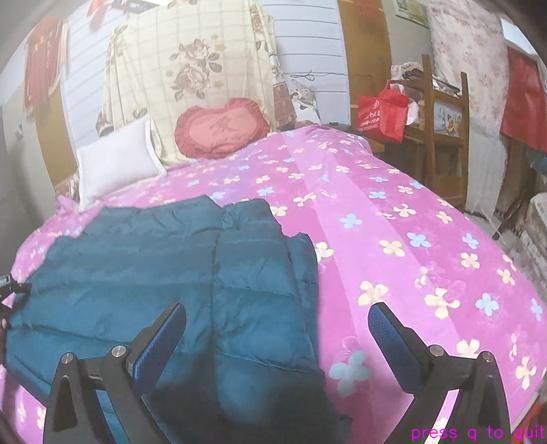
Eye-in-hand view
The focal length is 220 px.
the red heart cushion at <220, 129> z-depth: 936mm
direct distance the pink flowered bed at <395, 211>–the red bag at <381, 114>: 826mm
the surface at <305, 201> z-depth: 402mm
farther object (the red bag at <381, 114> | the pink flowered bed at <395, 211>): the red bag
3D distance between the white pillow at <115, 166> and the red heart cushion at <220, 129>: 505mm
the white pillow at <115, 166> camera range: 705mm
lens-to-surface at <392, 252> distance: 259mm
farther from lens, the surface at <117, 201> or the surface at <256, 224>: the surface at <117, 201>
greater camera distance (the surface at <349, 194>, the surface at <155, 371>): the surface at <349, 194>
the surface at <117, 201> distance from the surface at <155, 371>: 763mm
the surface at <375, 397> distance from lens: 116mm
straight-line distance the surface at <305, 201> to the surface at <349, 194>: 94mm
